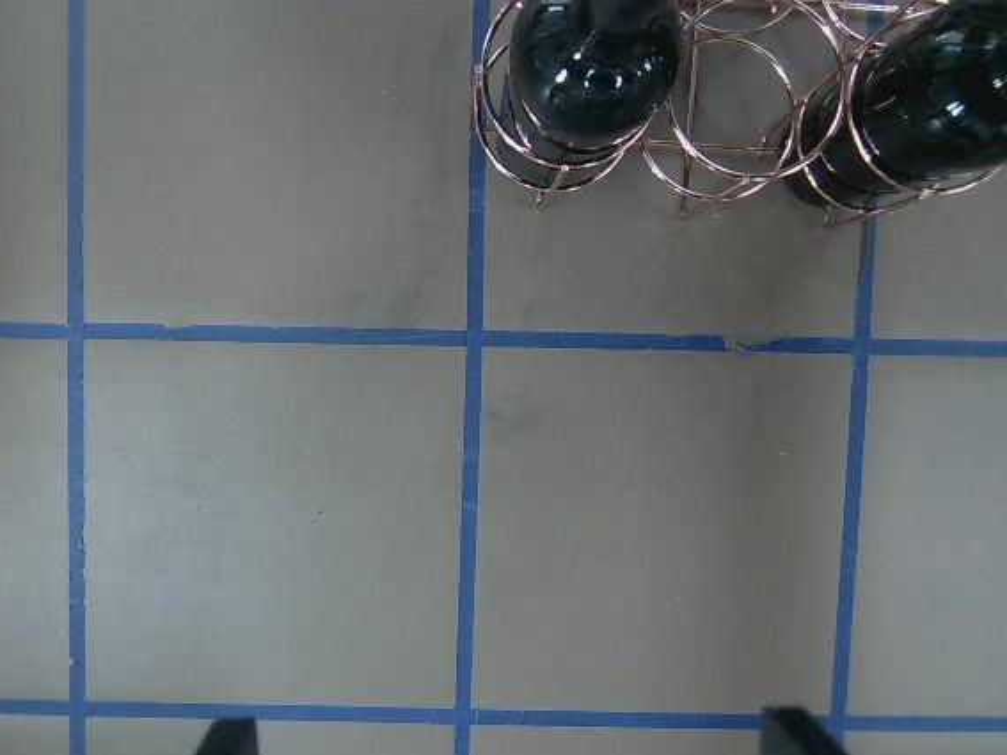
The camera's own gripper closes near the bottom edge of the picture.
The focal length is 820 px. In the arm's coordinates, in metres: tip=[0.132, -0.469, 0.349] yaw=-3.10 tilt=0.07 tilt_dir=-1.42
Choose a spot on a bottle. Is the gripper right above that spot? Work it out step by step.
Bottle: pixel (594, 63)
Spot straight below the gripper: (469, 509)
Offset right in the image ≈ 0.048 m
Offset up in the image ≈ 0.194 m
Image right, in the arm's axes = (cos(yaw), sin(yaw)) = (cos(-3.10), sin(-3.10)) = (-0.999, -0.042)
Image up, in the arm's axes = (-sin(yaw), cos(yaw)) = (0.042, -0.999)
Move = offset right × image right + offset up × image up = 0.048 × (-0.999, -0.042) + 0.194 × (0.042, -0.999) = (-0.040, -0.196) m
New position = tip + move = (0.132, -0.469) + (-0.040, -0.196) = (0.092, -0.665) m
Length of the move = √((-0.040)² + (-0.196)²) = 0.200 m
Lined up (within 0.02 m)? 0.200 ≥ 0.02, so no
